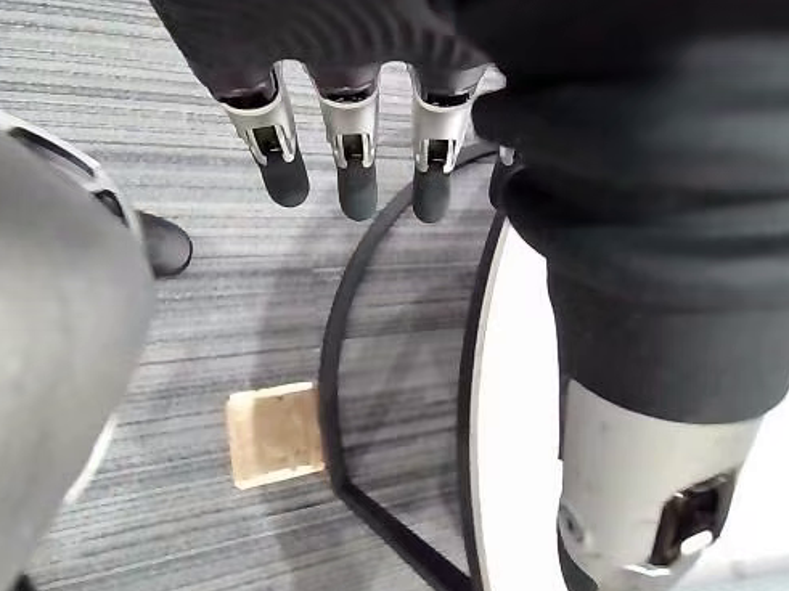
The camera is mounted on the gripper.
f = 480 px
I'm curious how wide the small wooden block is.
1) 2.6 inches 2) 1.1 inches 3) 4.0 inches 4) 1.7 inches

3

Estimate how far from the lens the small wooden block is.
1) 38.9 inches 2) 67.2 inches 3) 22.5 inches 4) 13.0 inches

3

